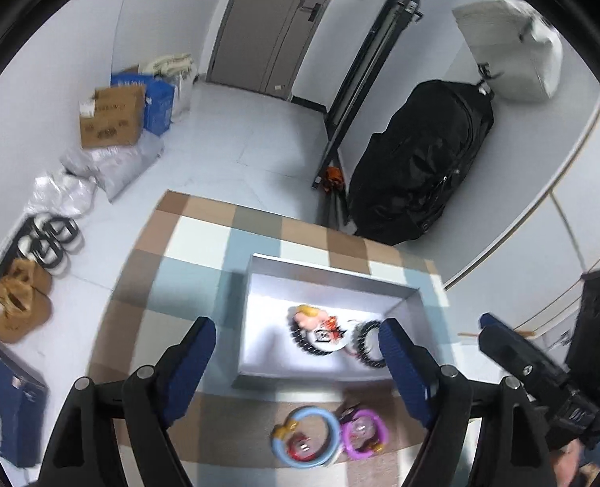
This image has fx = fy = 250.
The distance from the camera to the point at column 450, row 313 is 32.2 cm.
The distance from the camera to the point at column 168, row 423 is 5.1 cm.
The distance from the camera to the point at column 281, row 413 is 16.9 cm.
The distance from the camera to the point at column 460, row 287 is 48.1 cm.
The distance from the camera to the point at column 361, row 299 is 25.0 cm.
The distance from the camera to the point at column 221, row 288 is 22.9 cm.
